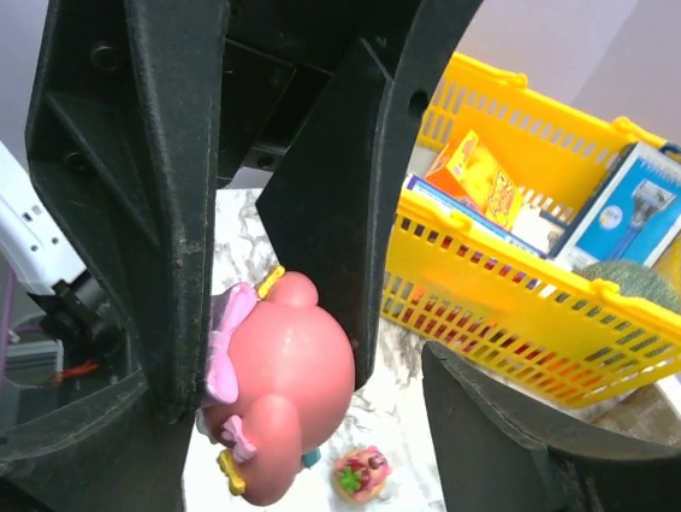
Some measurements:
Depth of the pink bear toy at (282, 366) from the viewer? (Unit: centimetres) 10.3 cm
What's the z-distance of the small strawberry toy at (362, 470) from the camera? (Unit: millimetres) 490 mm
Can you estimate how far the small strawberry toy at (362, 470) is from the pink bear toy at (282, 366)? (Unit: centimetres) 42.5 cm
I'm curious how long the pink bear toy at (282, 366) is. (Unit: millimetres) 56 mm
